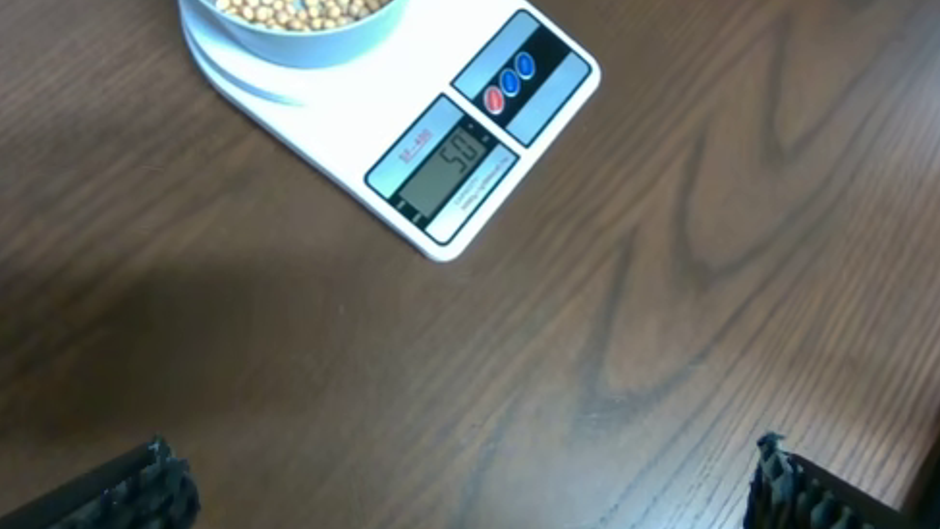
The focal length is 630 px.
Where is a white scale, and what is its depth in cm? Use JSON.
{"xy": [387, 118], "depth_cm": 33.1}
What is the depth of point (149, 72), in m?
0.35
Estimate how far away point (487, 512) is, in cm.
30.5
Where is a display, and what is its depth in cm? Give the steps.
Location: (460, 151)
Edge pixels: (413, 205), (473, 137)
Size in pixels = sqrt((473 - 413)^2 + (205 - 137)^2) = 91 px
Physical size ≈ 5.0 cm
Distance from the camera = focal length * physical size / size in pixels = 630 * 5.0 / 91 = 34.6 cm
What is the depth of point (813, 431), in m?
0.34
